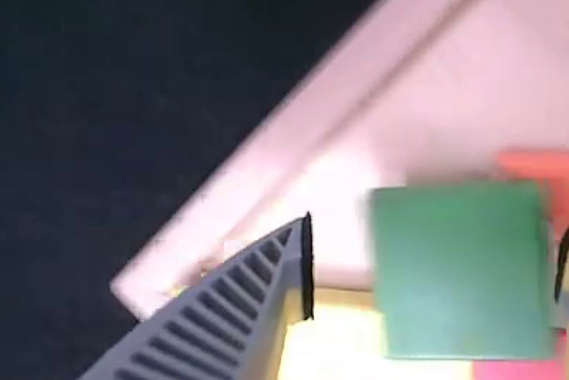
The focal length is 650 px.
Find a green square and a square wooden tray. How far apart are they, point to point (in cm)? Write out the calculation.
Green square: pixel (458, 270), depth ≈ 12.7 cm
Square wooden tray: pixel (475, 63), depth ≈ 13.8 cm
Gap across the image ≈ 4.2 cm
Depth gap = 13.8 - 12.7 = 1.1 cm
Straight-line distance = √(gap across the image² + depth gap²) = √(4.2² + 1.1²) = 4.3 cm
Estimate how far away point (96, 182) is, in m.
0.162
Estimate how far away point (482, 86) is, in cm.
13.8
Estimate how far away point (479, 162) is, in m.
0.142
